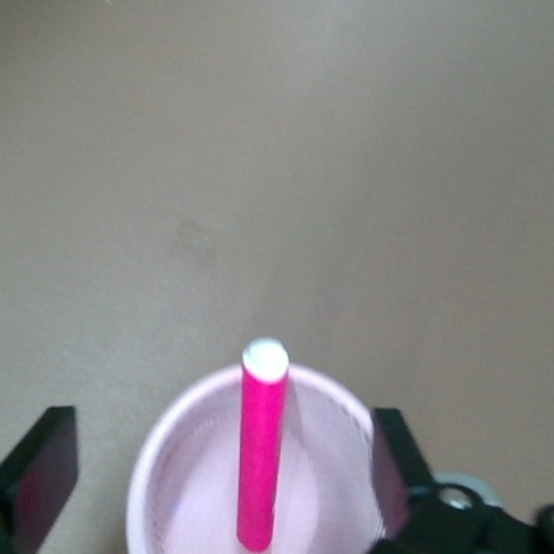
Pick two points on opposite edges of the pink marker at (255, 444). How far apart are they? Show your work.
True span ≈ 1.3 cm
Edges: (240, 444), (279, 446)
Span in pixels = √((279 − 240)² + (446 − 444)²) = 39 px
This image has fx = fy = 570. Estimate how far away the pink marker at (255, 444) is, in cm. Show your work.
Depth = focal length × true span / span in pixels = 570 × 1.3 / 39 = 19.0 cm
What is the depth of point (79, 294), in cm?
27.9
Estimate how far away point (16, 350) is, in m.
0.264
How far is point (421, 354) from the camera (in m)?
0.290
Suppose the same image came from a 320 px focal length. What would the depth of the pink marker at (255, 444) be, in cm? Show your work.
Depth = focal length × true span / span in pixels = 320 × 1.3 / 39 = 10.7 cm
